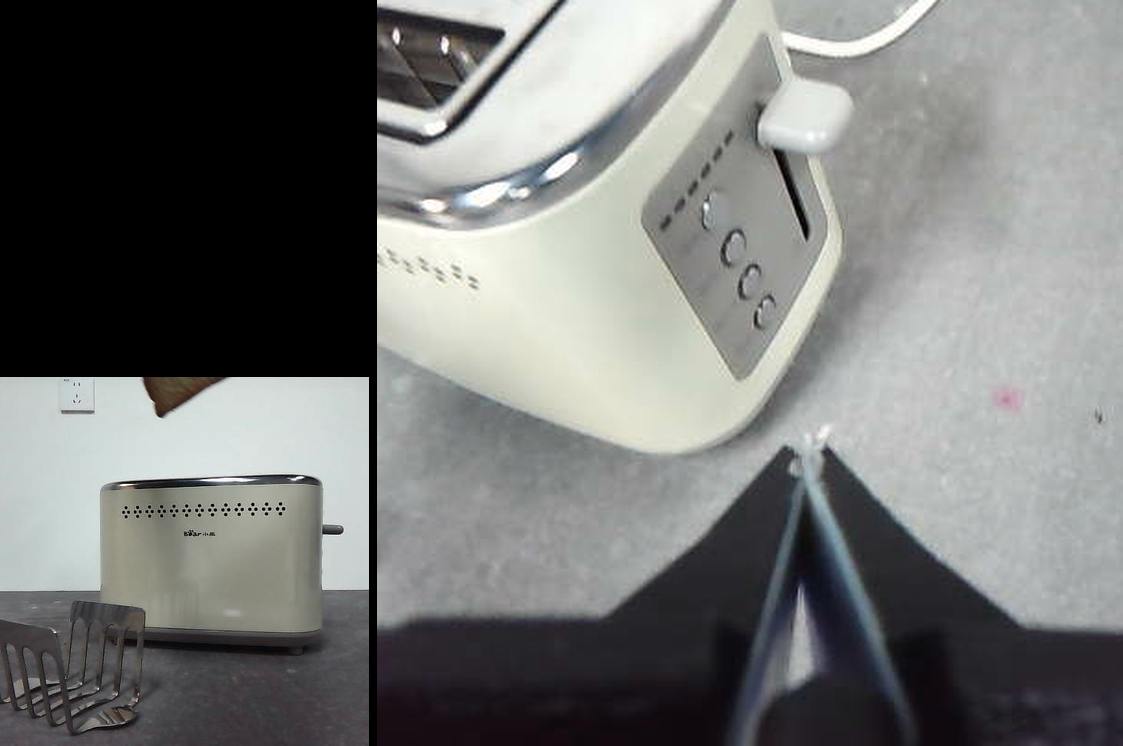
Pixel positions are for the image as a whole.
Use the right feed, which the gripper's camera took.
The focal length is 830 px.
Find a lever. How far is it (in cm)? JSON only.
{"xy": [802, 115], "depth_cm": 28.0}
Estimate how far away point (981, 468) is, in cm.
34.1
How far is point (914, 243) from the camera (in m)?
0.410
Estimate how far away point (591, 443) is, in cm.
38.8
